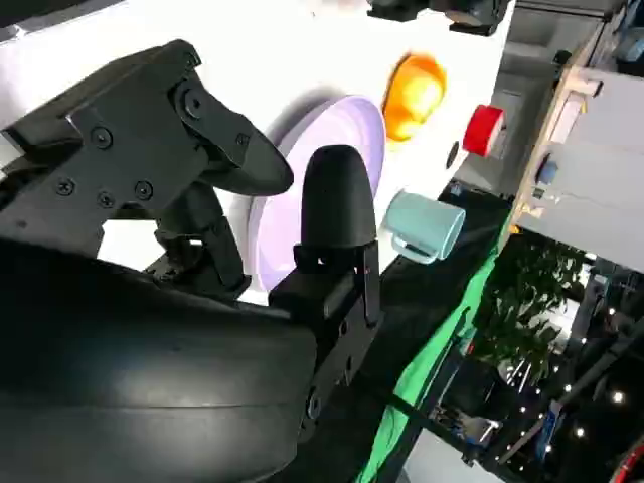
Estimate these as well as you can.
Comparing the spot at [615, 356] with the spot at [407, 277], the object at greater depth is the spot at [615, 356].
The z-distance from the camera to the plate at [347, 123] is 36 cm.
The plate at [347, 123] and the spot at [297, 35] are 10 cm apart.
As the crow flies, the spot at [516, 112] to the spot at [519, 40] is 34 cm.
